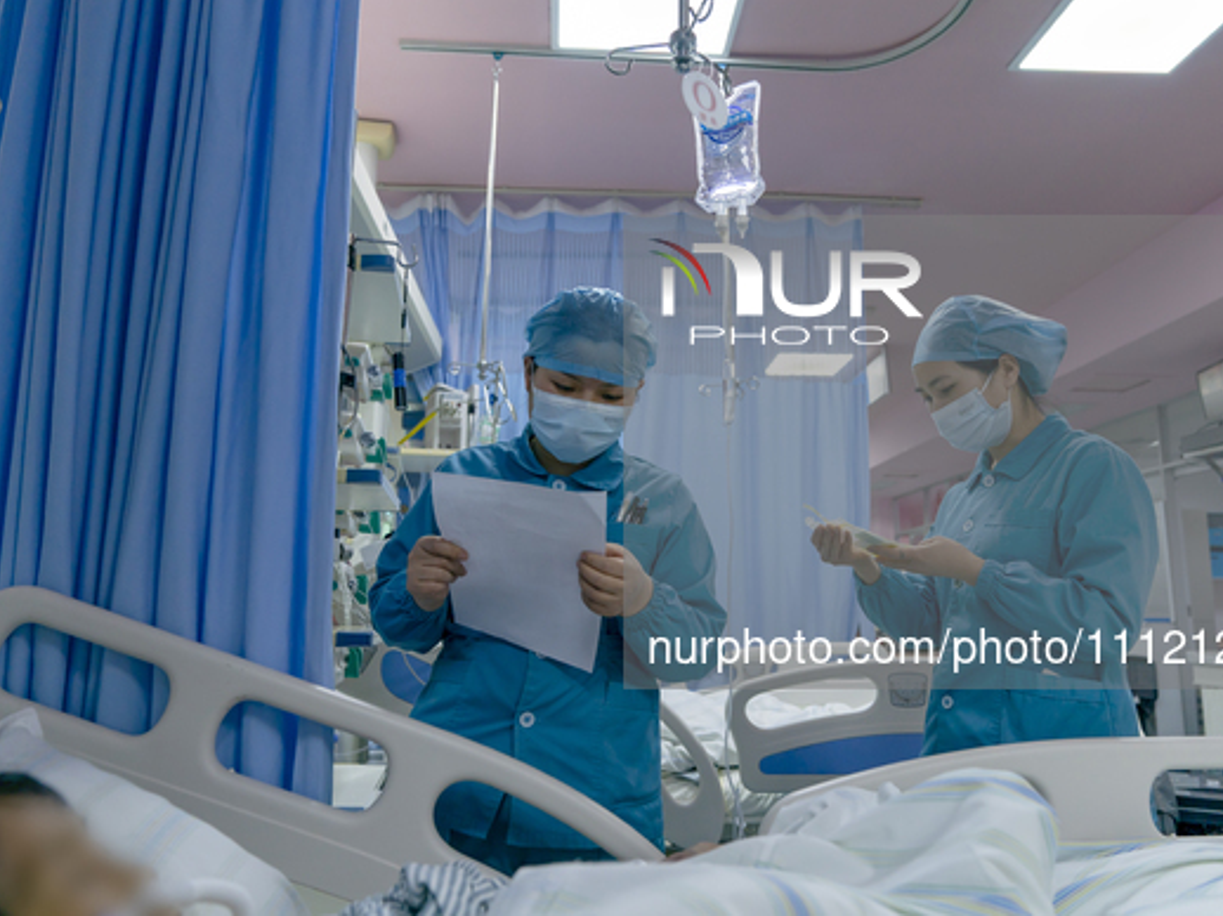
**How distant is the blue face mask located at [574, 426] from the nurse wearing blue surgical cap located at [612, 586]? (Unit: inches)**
11.3 in.

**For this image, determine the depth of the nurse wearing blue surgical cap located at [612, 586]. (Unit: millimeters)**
1585 mm.

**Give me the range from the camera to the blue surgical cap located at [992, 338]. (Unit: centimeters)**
175.8 cm.

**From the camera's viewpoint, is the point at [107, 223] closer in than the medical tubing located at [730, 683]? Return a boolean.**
True

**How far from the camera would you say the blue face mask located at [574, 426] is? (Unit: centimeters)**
173.8 cm.

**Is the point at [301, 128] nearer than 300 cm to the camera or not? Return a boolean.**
True

